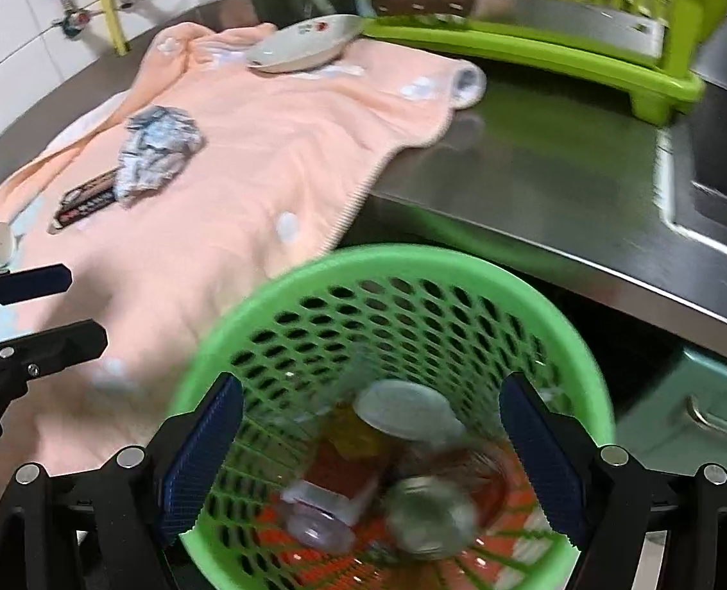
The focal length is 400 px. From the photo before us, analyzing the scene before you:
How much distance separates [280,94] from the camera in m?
0.403

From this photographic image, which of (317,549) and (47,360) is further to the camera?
(317,549)

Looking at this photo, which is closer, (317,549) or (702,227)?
(702,227)

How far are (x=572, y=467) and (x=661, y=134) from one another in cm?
38.0

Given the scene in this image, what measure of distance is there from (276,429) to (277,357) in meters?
0.070

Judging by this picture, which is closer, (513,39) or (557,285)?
(557,285)

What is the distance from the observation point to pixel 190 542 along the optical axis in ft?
0.585

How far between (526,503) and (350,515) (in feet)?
0.424

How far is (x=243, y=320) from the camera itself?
0.276m

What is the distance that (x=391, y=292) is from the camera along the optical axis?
307 millimetres

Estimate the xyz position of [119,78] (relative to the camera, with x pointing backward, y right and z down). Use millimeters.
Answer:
(-524, -438, -377)

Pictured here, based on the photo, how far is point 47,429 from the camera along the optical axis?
19.7cm

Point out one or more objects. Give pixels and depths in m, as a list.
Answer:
- lid (401, 406): 0.355 m

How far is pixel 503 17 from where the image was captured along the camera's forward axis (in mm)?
292

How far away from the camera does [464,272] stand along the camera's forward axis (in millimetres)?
270

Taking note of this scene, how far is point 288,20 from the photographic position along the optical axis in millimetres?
566

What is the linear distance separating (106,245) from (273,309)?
17.6 centimetres

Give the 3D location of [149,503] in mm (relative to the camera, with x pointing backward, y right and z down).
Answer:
(-64, -44, 43)
